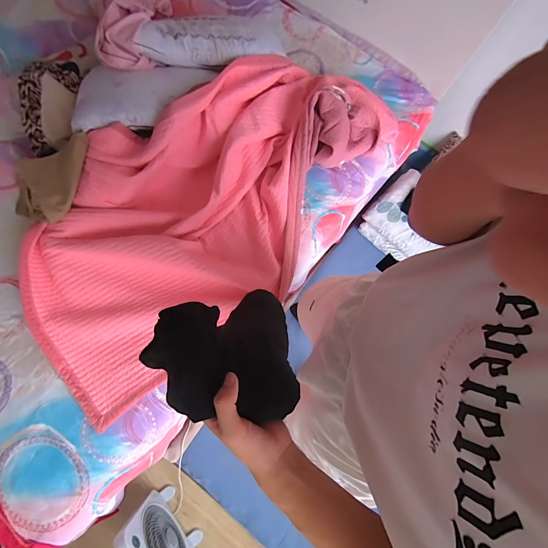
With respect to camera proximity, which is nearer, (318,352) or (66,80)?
(318,352)

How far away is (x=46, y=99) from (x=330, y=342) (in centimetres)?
139.3

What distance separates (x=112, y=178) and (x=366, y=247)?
4.172 feet

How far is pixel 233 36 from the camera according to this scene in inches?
46.14

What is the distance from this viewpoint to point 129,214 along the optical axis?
1058mm

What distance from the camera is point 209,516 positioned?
1.32 metres

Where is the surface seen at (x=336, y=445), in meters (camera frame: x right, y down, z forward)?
(0.096, 0.265, 0.453)

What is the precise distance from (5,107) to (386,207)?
1.80 metres

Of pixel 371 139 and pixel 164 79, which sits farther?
pixel 371 139

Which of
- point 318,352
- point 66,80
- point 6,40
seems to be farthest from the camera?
point 6,40

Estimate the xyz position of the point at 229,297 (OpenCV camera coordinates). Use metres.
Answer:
(-0.157, 0.085, 1.039)

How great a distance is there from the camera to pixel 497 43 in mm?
1190

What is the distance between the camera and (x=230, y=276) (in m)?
1.03

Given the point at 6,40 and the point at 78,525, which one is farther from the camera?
the point at 6,40

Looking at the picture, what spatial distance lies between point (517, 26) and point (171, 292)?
65.45 inches

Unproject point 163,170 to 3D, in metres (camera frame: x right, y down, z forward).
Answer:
(-0.404, -0.381, 1.070)

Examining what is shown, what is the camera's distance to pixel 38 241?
38.78 inches

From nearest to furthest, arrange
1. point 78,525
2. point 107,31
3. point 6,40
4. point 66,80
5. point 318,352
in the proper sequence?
point 318,352 < point 78,525 < point 107,31 < point 66,80 < point 6,40

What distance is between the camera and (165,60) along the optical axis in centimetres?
114.2

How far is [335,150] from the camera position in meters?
1.09

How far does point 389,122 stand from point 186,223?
93.2 centimetres

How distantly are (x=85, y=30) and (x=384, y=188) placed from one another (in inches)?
67.36

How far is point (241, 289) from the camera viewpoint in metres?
1.03
